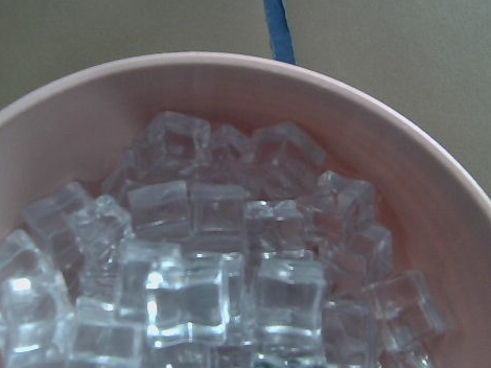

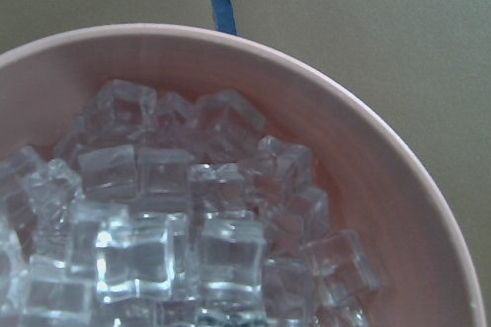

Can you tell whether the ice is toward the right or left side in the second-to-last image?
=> left
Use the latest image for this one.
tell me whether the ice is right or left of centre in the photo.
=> left
